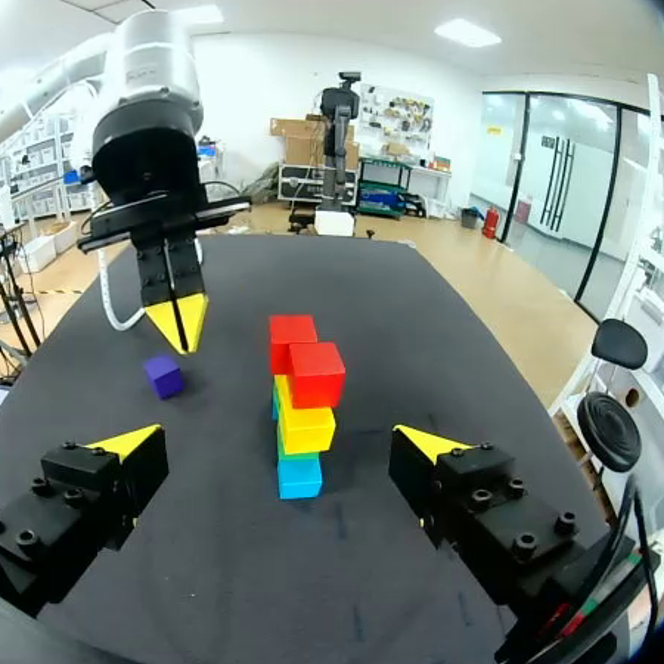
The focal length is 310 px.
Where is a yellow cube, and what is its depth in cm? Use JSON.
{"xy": [307, 428], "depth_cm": 18.2}
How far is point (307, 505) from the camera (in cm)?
21.7
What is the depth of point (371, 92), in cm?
329.0
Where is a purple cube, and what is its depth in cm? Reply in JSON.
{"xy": [164, 375], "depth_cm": 28.7}
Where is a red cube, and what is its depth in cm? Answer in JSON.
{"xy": [317, 372], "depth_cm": 17.9}
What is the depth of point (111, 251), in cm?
244.6
